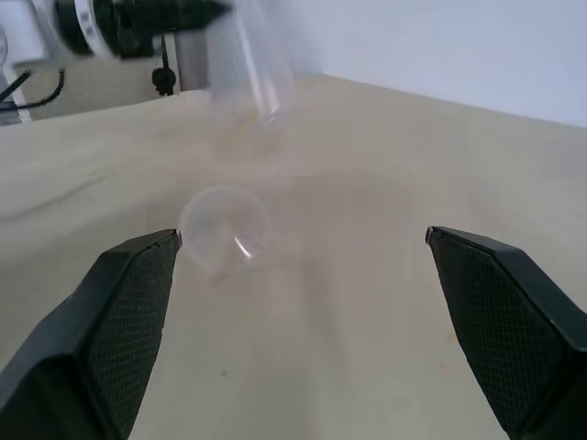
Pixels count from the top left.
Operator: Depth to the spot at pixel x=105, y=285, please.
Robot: Seen from the camera, the spot at pixel x=105, y=285 lies at a depth of 0.07 meters.
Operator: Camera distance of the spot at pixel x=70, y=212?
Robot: The photo places the spot at pixel x=70, y=212 at a depth of 0.32 meters.
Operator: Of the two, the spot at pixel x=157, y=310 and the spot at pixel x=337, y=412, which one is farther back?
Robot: Depth comparison of the spot at pixel x=157, y=310 and the spot at pixel x=337, y=412: the farther is the spot at pixel x=337, y=412.
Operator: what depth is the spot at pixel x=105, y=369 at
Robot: The spot at pixel x=105, y=369 appears at a camera distance of 0.06 meters.
